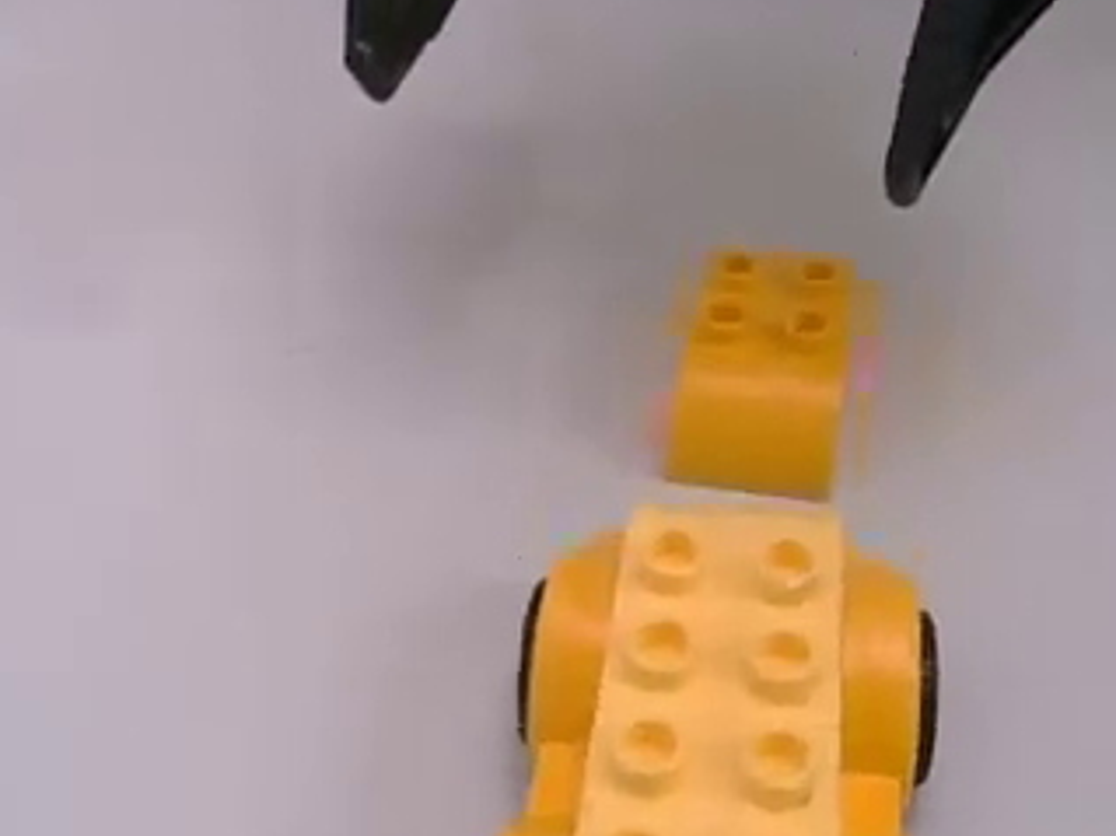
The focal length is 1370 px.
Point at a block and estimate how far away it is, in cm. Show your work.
Location: (757, 376)
Endpoints: (681, 356), (850, 386)
Span in the image = √((850 - 681)² + (386 - 356)²) = 172 px
Physical span ≈ 3.2 cm
Distance from the camera = focal length × physical span / span in the image = 1370 × 3.2 / 172 = 25.5 cm
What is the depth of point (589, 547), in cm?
21.3
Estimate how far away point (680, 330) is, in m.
0.30
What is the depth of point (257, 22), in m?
0.41
